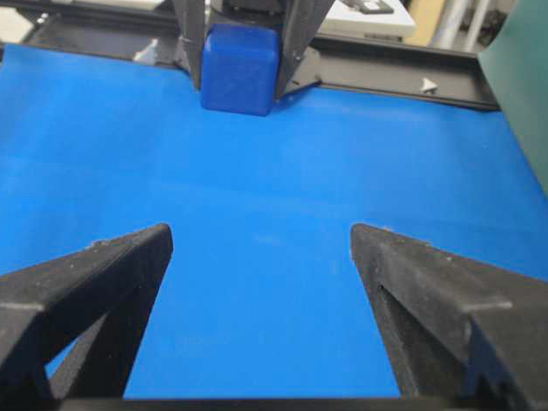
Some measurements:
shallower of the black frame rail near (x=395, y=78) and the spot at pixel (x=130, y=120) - The spot at pixel (x=130, y=120).
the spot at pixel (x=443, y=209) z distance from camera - 24.2 inches.
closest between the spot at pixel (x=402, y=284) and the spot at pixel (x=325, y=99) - The spot at pixel (x=402, y=284).
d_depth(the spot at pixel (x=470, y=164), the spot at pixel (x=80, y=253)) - 22.3 inches.
